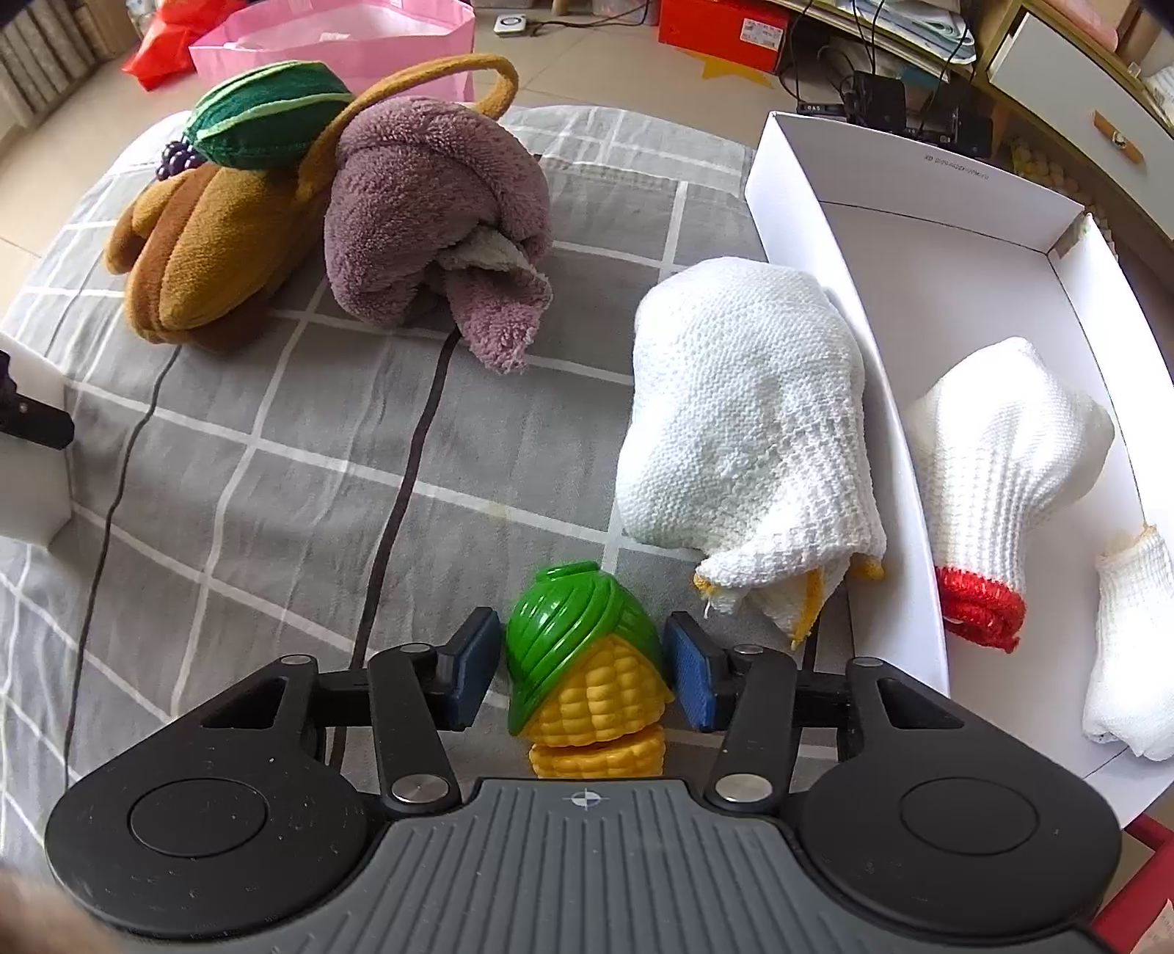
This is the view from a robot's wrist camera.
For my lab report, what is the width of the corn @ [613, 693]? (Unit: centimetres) I'd put it at 2.6 centimetres.
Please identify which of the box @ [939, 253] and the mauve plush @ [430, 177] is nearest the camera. The mauve plush, by the look of it.
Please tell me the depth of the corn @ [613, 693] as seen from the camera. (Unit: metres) 0.115 metres, roughly.
